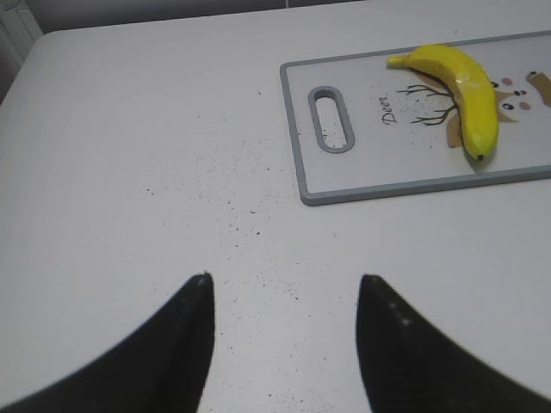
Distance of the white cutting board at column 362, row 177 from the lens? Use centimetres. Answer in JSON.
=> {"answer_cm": 42.1}
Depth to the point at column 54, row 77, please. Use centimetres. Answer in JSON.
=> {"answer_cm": 57.2}
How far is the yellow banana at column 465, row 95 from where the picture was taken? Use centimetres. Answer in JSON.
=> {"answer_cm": 44.5}
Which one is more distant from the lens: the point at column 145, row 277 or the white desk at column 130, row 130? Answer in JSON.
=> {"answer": "white desk at column 130, row 130"}
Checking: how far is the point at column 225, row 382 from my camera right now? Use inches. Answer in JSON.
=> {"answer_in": 12.5}
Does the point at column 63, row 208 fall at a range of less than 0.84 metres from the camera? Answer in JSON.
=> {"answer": true}
